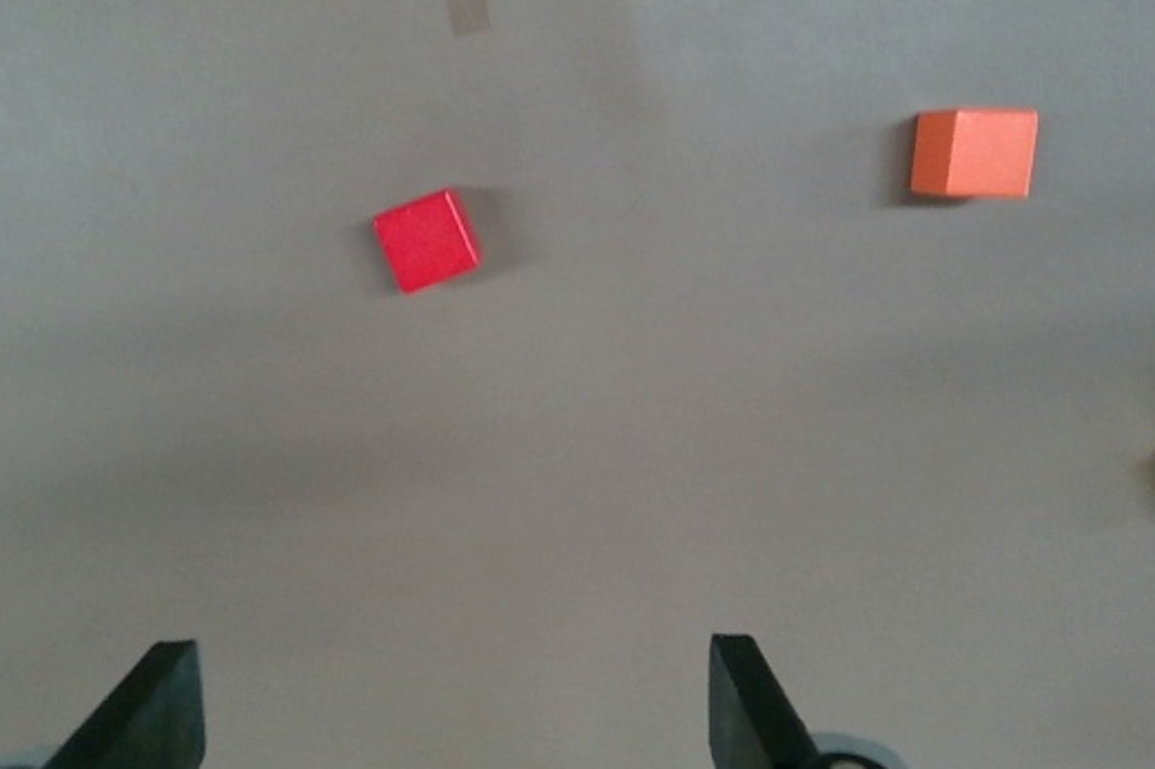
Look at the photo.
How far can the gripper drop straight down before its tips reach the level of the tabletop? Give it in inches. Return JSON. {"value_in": 15.5}
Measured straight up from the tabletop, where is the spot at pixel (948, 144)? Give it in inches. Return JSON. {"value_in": 1.5}
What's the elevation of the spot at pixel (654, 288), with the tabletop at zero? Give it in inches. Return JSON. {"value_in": 0.0}
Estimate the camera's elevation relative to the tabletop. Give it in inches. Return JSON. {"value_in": 21.3}
